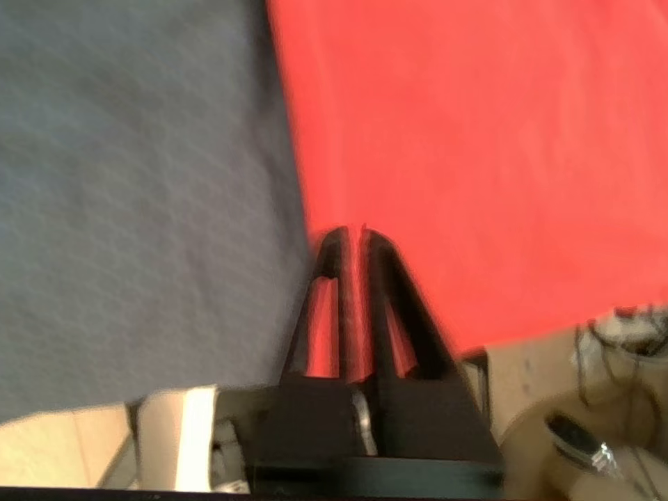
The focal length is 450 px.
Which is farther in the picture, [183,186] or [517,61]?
[517,61]

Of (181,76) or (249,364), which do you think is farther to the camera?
(249,364)

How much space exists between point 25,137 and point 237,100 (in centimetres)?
6.4

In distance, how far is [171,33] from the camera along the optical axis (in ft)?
0.445

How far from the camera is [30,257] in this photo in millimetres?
136

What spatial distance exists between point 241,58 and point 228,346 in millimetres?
109

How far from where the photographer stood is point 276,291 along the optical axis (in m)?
0.179

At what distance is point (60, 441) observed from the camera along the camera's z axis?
27.15 inches

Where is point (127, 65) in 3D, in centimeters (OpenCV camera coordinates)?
(-6.2, -5.6, 13.3)

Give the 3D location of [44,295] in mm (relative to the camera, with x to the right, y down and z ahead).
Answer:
(-95, 15, 142)

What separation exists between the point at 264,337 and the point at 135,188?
8.0 cm

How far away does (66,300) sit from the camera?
0.479 ft

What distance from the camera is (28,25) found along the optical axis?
4.75 inches

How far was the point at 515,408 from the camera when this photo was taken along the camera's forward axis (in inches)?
40.29

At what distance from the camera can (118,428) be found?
0.725 meters

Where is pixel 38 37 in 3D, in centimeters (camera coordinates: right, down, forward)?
(-8.3, -5.9, 12.2)

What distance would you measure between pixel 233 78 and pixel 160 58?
23mm

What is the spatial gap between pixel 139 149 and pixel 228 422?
0.490 meters

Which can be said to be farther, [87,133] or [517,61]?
[517,61]

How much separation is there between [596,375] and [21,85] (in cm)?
126.7

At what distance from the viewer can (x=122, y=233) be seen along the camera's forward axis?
0.145 m
